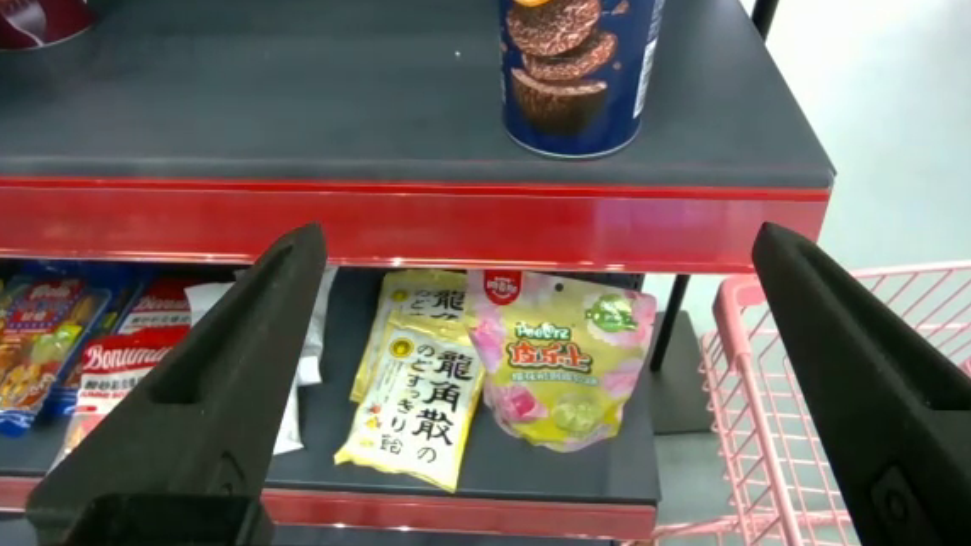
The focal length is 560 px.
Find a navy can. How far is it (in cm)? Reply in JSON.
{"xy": [581, 0], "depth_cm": 20.6}
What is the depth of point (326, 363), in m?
0.693
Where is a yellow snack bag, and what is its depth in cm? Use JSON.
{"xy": [561, 329], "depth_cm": 51.6}
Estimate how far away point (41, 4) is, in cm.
34.3
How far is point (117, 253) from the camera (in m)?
0.273
